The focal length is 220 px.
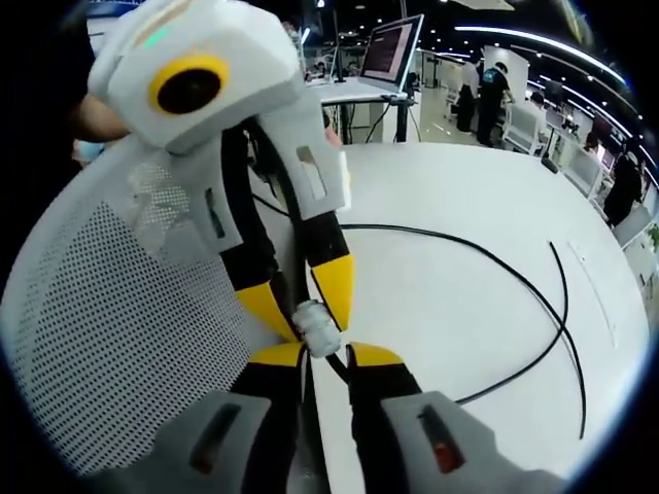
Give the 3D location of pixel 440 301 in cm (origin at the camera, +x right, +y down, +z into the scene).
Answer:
(12.9, 6.1, 22.8)

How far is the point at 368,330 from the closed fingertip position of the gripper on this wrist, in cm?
9.7

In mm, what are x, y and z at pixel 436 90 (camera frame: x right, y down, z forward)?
(2635, -3971, 3854)

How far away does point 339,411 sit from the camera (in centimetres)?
15.9

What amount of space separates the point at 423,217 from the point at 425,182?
0.118 m

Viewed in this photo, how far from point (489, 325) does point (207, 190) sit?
296 mm

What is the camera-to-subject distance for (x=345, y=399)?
0.548 ft

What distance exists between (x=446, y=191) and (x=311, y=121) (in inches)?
14.78

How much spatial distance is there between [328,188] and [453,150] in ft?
2.016

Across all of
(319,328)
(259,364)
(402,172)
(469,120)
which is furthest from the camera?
(469,120)

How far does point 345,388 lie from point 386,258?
6.54 inches

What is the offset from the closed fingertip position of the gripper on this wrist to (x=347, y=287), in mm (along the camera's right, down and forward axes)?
(5, -43, -17)

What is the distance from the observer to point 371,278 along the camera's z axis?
257 mm

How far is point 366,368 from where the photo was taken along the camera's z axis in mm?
84

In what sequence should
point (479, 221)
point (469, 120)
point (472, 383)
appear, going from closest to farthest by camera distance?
1. point (472, 383)
2. point (479, 221)
3. point (469, 120)

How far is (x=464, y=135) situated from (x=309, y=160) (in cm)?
409.1

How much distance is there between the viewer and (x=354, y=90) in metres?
0.462

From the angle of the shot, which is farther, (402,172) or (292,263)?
(402,172)

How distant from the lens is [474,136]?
2828mm

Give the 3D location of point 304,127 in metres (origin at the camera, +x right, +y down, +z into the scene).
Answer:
(-0.011, -0.054, 0.084)

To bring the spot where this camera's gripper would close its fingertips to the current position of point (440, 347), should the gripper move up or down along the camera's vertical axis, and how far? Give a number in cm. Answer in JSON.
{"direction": "down", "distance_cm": 4.2}

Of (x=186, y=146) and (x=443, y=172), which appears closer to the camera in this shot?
(x=186, y=146)

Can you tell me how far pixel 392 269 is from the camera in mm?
263

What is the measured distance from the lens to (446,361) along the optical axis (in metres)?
0.180

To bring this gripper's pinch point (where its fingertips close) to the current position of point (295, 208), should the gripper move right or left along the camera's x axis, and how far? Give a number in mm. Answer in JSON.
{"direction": "left", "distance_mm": 20}

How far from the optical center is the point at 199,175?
8.8 cm

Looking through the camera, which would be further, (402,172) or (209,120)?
(402,172)
